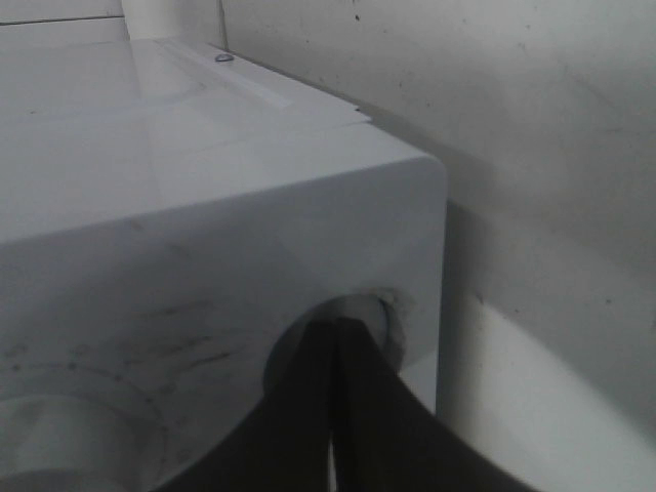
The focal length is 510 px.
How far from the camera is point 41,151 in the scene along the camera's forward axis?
0.12 metres

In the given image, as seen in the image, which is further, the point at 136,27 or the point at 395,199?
the point at 136,27

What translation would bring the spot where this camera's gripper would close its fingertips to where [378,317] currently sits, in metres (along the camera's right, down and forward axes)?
(0.011, -0.011, -0.009)

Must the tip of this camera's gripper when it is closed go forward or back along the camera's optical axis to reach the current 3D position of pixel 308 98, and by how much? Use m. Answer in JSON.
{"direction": "forward", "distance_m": 0.039}

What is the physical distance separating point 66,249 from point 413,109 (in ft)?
0.32

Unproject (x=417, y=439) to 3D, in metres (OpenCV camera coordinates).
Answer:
(0.012, 0.030, 0.071)

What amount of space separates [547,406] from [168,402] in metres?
0.08

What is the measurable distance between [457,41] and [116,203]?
84mm

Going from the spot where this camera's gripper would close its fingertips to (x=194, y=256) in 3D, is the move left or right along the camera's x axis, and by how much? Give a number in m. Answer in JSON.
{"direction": "left", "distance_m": 0.024}

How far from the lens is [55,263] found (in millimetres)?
81

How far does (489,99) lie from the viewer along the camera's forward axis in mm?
115

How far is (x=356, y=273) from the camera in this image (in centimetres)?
10.5

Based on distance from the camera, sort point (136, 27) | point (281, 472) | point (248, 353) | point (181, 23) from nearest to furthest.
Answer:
point (281, 472)
point (248, 353)
point (181, 23)
point (136, 27)

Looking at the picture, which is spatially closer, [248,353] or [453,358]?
[248,353]

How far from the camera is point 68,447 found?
8.1 centimetres

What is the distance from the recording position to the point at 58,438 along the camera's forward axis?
0.08 meters

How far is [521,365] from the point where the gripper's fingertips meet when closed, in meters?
0.05

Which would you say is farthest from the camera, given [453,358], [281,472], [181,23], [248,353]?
[181,23]

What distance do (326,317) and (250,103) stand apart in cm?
7.8

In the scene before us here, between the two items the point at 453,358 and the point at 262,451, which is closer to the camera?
the point at 262,451

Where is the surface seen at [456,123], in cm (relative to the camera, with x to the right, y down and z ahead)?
(3.2, -2.5, 12.8)

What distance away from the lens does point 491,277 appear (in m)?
0.13

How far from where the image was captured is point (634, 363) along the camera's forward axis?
9.3 centimetres

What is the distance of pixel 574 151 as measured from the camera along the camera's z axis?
9.6 centimetres

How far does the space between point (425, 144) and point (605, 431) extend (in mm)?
80

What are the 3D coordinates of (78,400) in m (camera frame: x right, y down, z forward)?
(-0.043, 0.030, 0.089)

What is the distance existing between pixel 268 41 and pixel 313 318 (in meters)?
0.18
